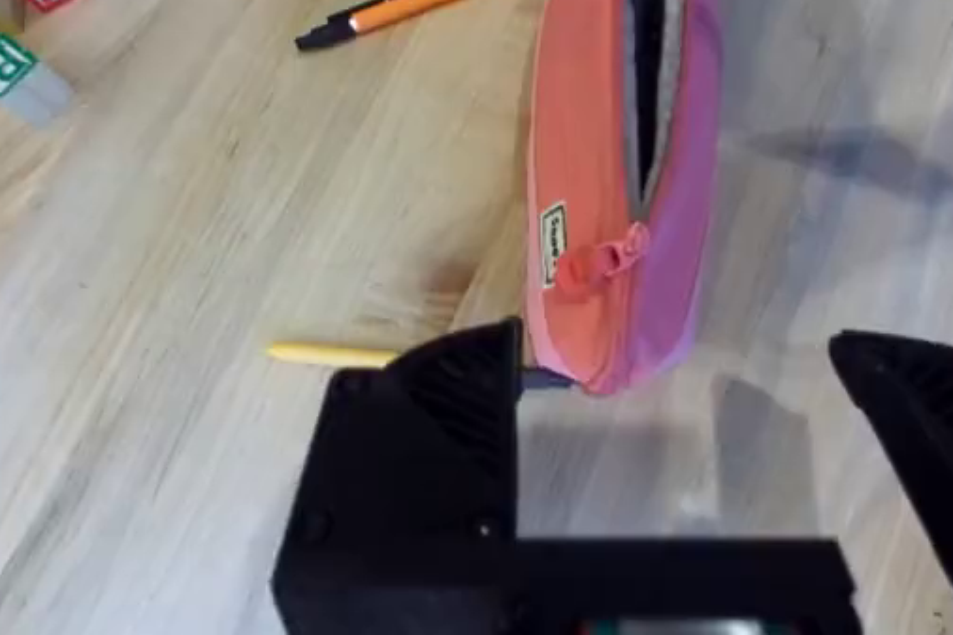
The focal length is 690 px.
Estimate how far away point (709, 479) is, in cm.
32.1
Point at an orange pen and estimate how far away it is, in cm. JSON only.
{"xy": [368, 16], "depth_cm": 37.3}
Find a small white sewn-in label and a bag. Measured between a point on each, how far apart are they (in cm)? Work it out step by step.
Small white sewn-in label: at (556, 213), depth ≈ 29.2 cm
Bag: at (628, 78), depth ≈ 26.8 cm
Gap in the image plane ≈ 5.6 cm
Depth gap = 29.2 - 26.8 = 2.4 cm
Total distance = √(gap in the image plane² + depth gap²) = √(5.6² + 2.4²) = 6.1 cm
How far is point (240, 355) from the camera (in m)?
0.336
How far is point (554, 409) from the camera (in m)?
0.330
